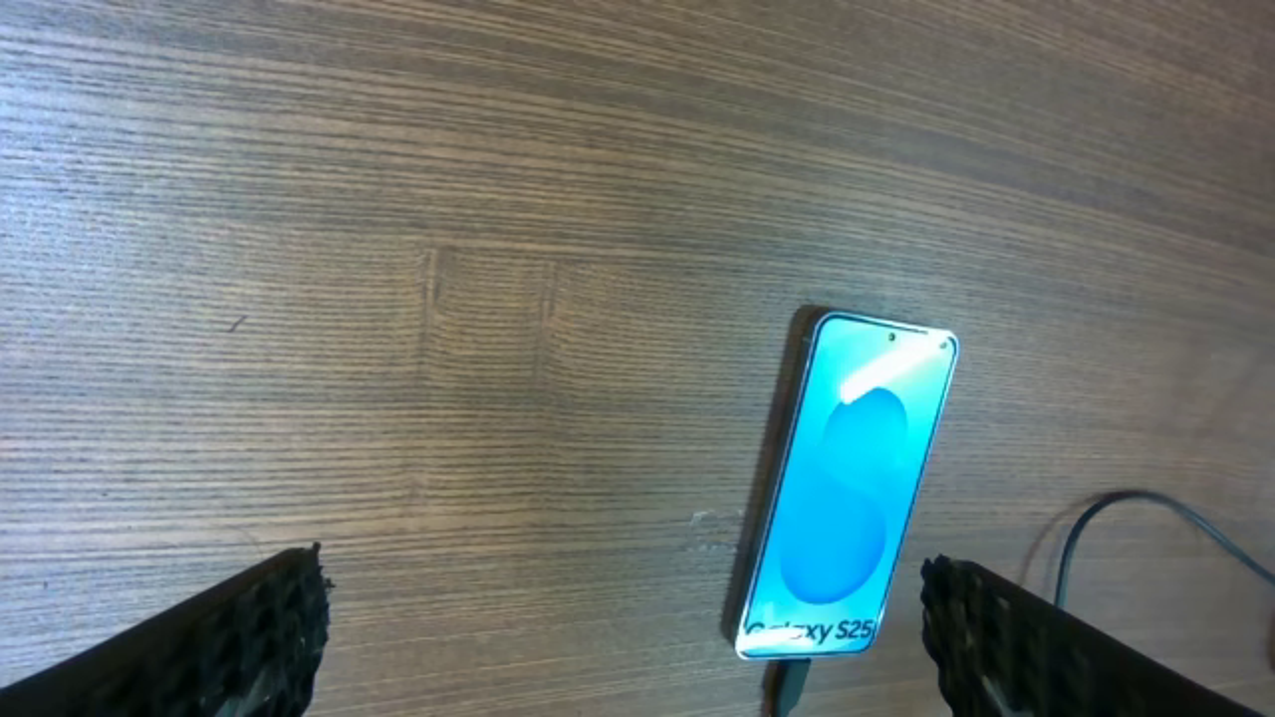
<question>Before I go further, how long is the phone?</question>
<answer>14.5 cm</answer>
<question>depth of the phone</question>
<answer>25.2 cm</answer>
